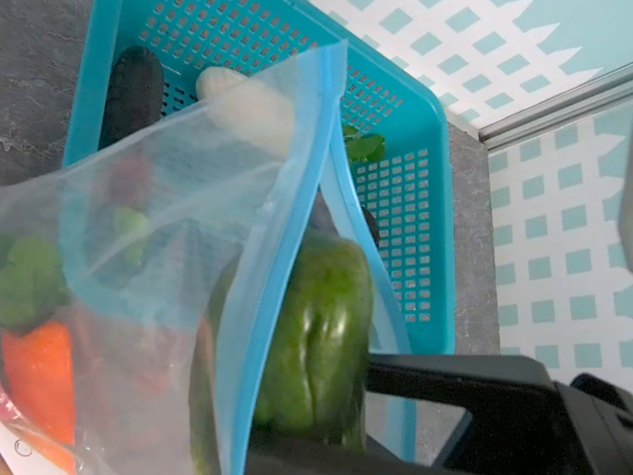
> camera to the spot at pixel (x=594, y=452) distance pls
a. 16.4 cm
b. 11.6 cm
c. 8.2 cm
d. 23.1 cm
b. 11.6 cm
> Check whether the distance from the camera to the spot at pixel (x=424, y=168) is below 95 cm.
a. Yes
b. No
a. Yes
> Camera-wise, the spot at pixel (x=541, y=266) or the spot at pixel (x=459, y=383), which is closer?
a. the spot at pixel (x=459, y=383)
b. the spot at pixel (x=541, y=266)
a. the spot at pixel (x=459, y=383)
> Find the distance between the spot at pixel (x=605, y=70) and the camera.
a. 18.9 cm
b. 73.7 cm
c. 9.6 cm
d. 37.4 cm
b. 73.7 cm
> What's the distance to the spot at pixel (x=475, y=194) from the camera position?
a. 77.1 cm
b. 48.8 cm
a. 77.1 cm
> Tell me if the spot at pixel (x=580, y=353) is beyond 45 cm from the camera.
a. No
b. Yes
b. Yes
